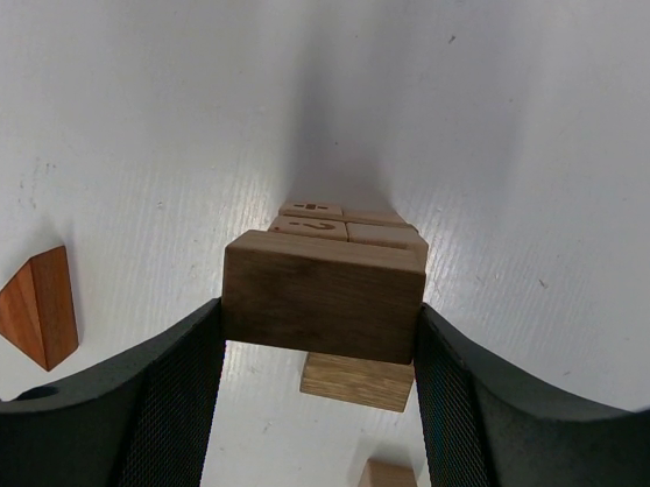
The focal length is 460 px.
**How far does the dark brown block @ 322,295 lie from the point of view of this shot?
A: 7 cm
B: 13 cm**
B

**How far does the reddish-brown triangular block @ 34,308 lie from the point of view of this shot?
A: 35 cm
B: 22 cm**
B

**How far does point 531,37 lie from the point of view of this shot?
A: 22 cm
B: 40 cm
C: 12 cm**
A

